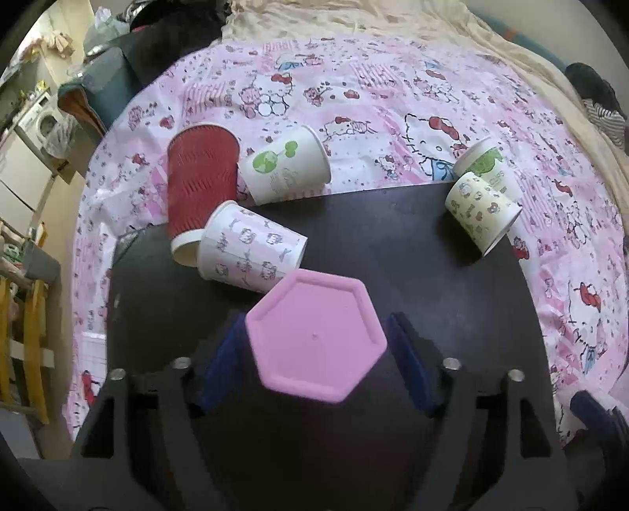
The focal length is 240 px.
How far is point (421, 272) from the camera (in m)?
0.221
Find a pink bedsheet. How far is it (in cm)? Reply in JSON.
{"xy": [396, 109], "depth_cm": 33.0}
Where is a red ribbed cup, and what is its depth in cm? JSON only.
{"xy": [201, 153], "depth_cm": 19.9}
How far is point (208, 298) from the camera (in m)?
0.208
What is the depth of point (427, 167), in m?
0.286
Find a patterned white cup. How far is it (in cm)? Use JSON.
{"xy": [247, 250], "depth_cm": 16.7}
